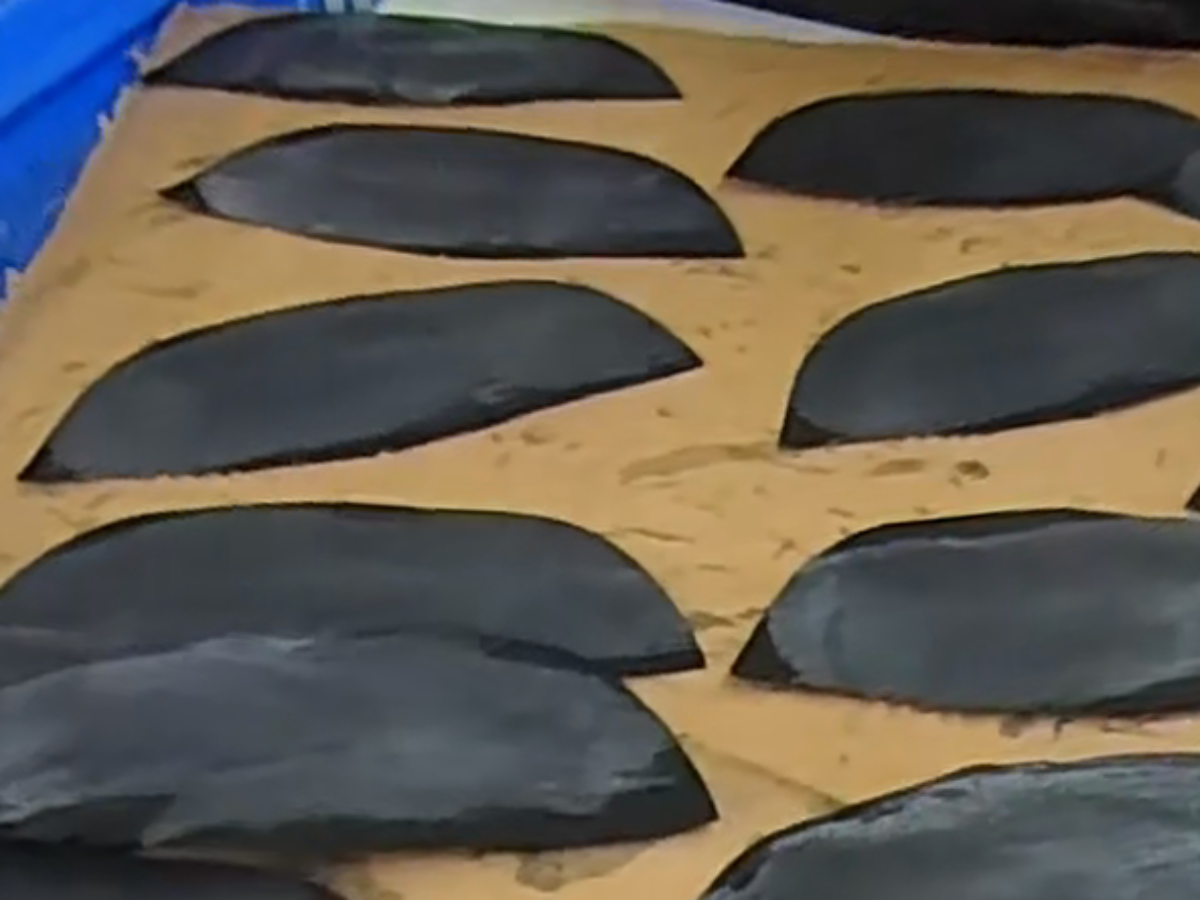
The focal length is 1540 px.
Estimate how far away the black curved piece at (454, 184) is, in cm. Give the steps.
Opposite edges: (169, 191), (732, 228)
Physical size ≈ 14.5 cm
Apparent size = sqrt((732 - 169)^2 + (228 - 191)^2) = 564 px
Distance from the camera = focal length * physical size / apparent size = 1540 * 14.5 / 564 = 39.6 cm
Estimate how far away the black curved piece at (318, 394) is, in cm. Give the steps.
Opposite edges: (38, 455), (696, 360)
Physical size ≈ 15.2 cm
Apparent size = sqrt((696 - 38)^2 + (455 - 360)^2) = 665 px
Distance from the camera = focal length * physical size / apparent size = 1540 * 15.2 / 665 = 35.2 cm
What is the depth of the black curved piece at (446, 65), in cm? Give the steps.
Opposite edges: (149, 72), (680, 95)
Physical size ≈ 15.2 cm
Apparent size = sqrt((680 - 149)^2 + (95 - 72)^2) = 531 px
Distance from the camera = focal length * physical size / apparent size = 1540 * 15.2 / 531 = 44.1 cm
